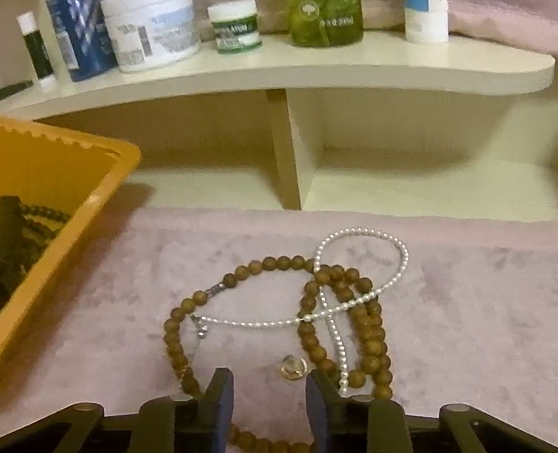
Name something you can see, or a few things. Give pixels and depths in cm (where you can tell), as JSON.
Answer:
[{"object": "white pearl necklace", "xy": [362, 246]}, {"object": "small clear pendant", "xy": [293, 368]}, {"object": "white cream jar", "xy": [153, 24], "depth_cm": 25.6}, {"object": "brown wooden bead necklace", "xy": [309, 301]}, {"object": "small green-labelled jar", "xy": [235, 28], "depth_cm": 26.1}]

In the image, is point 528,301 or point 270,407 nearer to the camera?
point 270,407

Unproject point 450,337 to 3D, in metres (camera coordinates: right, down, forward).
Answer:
(0.082, 0.051, 0.190)

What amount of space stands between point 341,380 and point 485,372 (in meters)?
0.068

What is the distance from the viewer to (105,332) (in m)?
0.222

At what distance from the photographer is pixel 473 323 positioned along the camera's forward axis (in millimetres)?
194

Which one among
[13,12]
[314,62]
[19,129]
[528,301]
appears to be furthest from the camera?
[13,12]

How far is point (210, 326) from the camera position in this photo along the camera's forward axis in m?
0.217

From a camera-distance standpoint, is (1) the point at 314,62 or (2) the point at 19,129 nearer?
(1) the point at 314,62

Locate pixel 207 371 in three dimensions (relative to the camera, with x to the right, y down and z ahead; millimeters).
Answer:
(-34, 68, 195)

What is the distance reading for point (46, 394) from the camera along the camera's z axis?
19.2cm

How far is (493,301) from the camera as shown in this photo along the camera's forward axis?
7.94 inches

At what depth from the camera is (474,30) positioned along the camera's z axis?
24.8cm

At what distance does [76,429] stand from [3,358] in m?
0.197

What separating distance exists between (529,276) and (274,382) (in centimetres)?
15.1

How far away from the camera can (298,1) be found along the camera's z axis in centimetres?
23.7

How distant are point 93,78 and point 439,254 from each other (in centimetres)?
27.7

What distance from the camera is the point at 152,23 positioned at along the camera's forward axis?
256 mm
